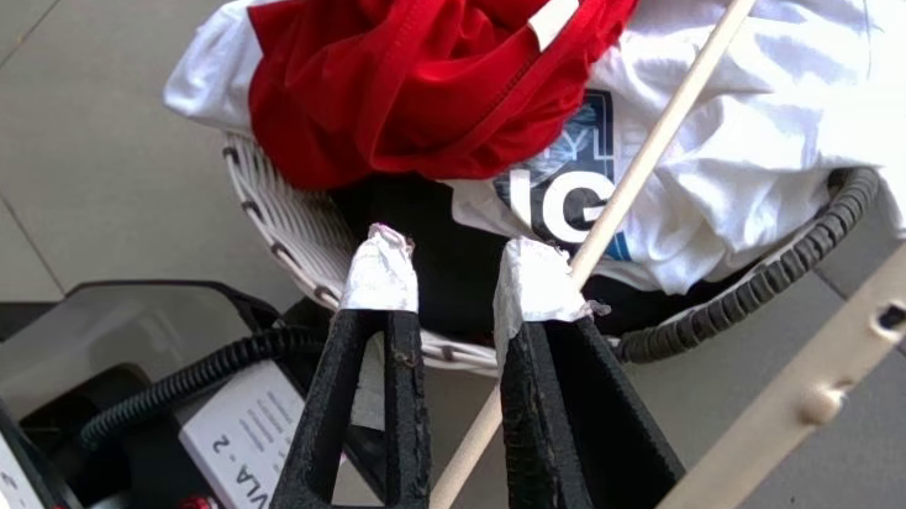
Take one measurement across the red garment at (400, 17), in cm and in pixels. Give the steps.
Actual size: about 19.6 cm
Edges: (251, 17), (627, 17)
Size in pixels = 627 - 251 = 376 px
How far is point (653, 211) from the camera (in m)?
0.39
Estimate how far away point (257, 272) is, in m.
0.87
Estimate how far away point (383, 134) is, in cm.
40.4
